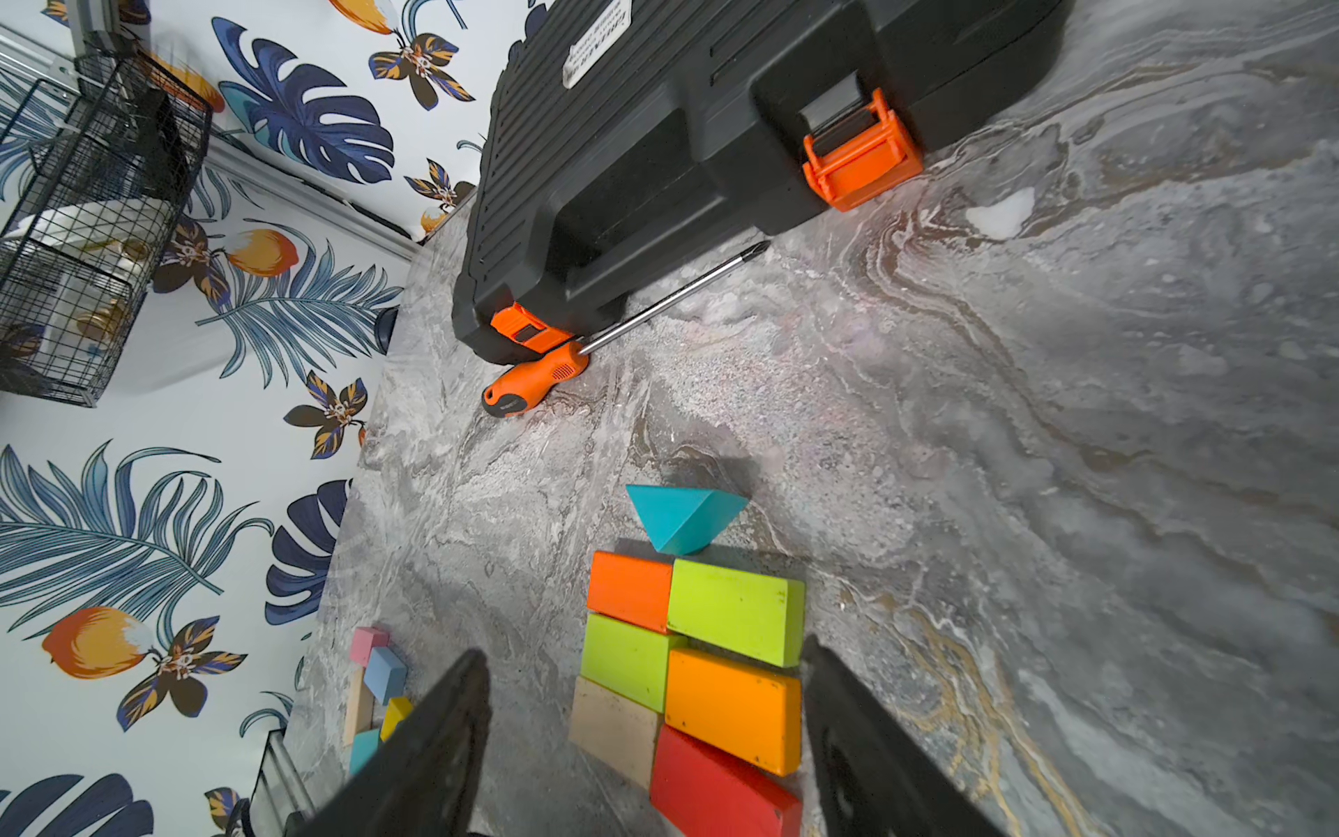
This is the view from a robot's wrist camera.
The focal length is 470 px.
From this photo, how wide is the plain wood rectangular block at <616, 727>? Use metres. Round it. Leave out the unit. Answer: 0.03
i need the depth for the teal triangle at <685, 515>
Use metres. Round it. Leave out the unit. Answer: 0.21
